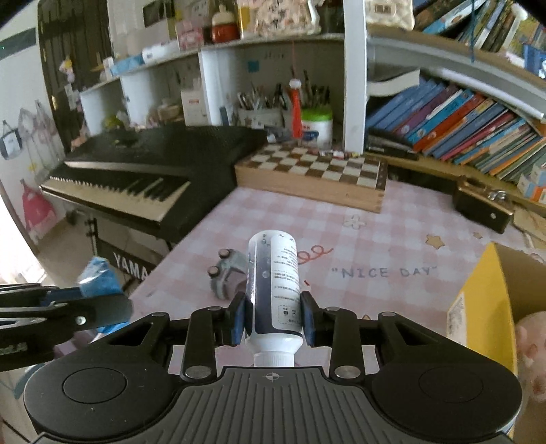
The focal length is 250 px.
less depth (the surface at <192, 108> vs the surface at <293, 228>) = surface at <293, 228>
less depth (the surface at <297, 322> vs the surface at <155, 253>) = surface at <297, 322>
less depth (the surface at <268, 283> vs the surface at <335, 254>) = surface at <268, 283>
the surface at <155, 253> to the surface at <268, 283> dist (cm) = 129.2
the surface at <364, 86> distance from lens (cm) = 41.2
